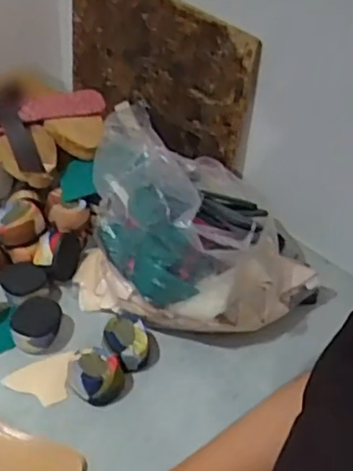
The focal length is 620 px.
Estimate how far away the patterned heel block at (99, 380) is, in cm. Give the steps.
Edges: (95, 347), (95, 406)
True size ~ 6.4 cm
Size in pixels = 406 - 347 = 59 px
Depth = focal length * true size / size in pixels = 620 * 6.4 / 59 = 67.3 cm
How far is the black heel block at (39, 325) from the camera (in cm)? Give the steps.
Edges: (36, 296), (36, 354)
True size ~ 6.8 cm
Size in pixels = 354 - 296 = 58 px
Depth = focal length * true size / size in pixels = 620 * 6.8 / 58 = 72.7 cm
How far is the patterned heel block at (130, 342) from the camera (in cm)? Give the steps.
Edges: (126, 313), (126, 372)
True size ~ 6.8 cm
Size in pixels = 372 - 313 = 59 px
Depth = focal length * true size / size in pixels = 620 * 6.8 / 59 = 71.5 cm
